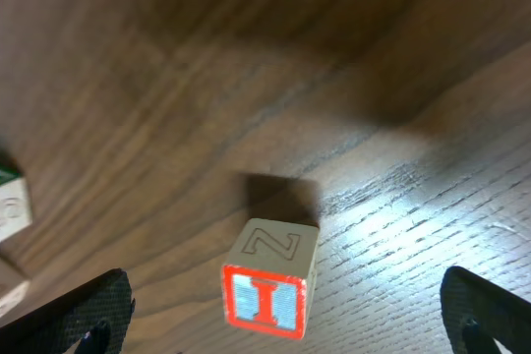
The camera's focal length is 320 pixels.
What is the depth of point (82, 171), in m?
0.149
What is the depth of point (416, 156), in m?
0.108
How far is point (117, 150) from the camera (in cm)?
13.9
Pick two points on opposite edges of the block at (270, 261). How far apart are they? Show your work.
True span: about 4.0 cm
Edge pixels: (259, 330), (277, 221)
Apparent span = sqrt((277 - 259)^2 + (330 - 221)^2) = 110 px
